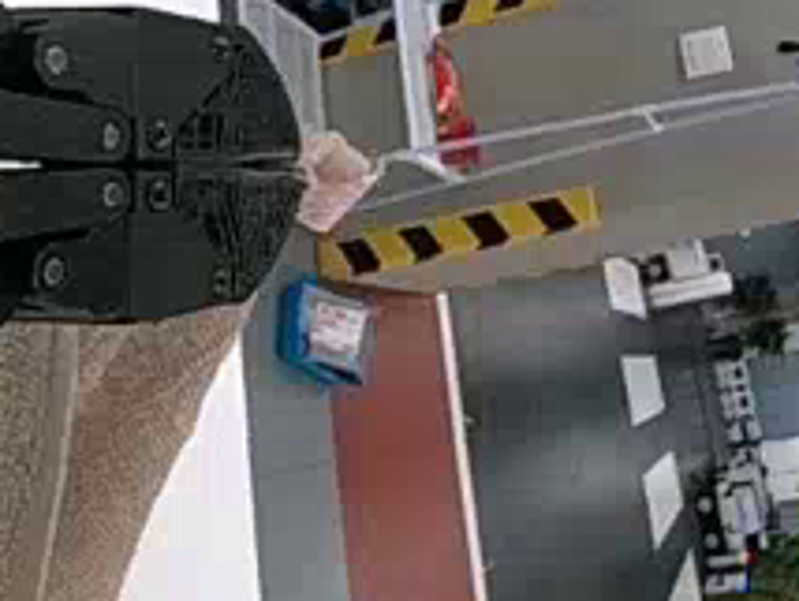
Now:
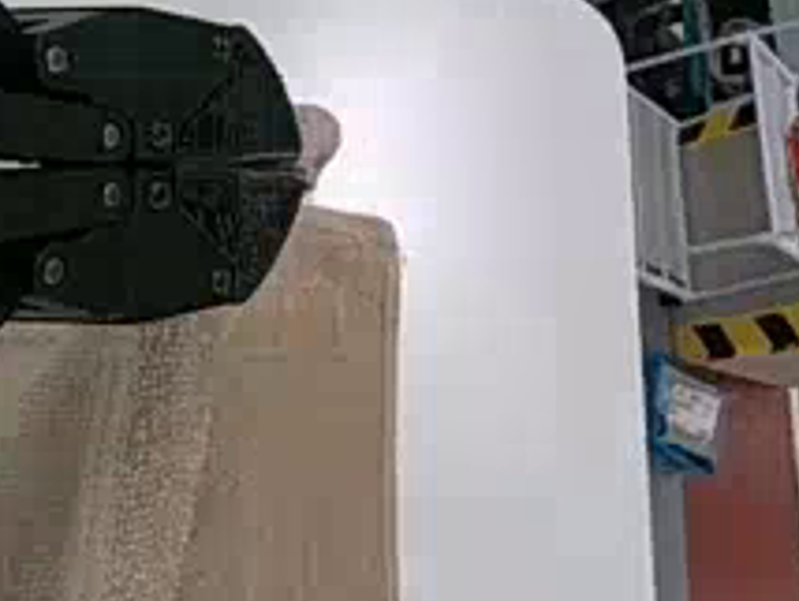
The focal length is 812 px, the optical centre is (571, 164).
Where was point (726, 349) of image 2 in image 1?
[371, 262]
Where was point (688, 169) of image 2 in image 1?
[330, 84]
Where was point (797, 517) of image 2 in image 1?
[445, 412]
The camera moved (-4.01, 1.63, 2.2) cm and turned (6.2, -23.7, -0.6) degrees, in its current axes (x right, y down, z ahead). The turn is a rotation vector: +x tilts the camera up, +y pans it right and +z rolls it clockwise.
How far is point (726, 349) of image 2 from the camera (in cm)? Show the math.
In image 1: (371, 262)
Lens distortion: small
With the camera's turn undone = (371, 262) rotated by (-6.2, 23.7, 0.6) degrees = (710, 351)
Shift in x = 710 - 726 = -16 px
Pixels from centre = 710 - 571 = 139 px
Depth = (focal length × move right - pixels from centre × move ahead) / shift = (812 × (-4.01) - 139 × 2.2) / (-16) = (-3256.12 - 305.8) / (-16) = -3561.92 / (-16) = 222.6 cm
